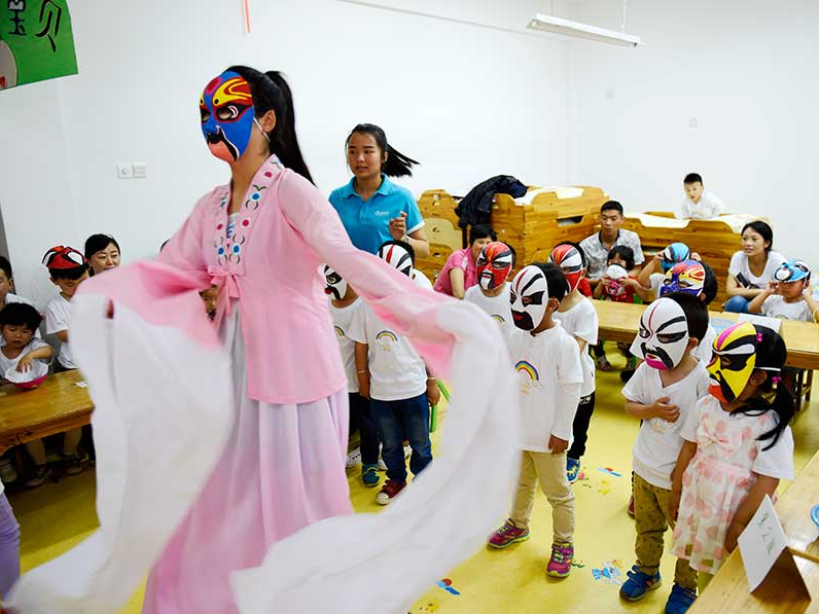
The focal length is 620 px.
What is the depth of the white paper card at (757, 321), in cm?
361.3
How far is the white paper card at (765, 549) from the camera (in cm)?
144.3
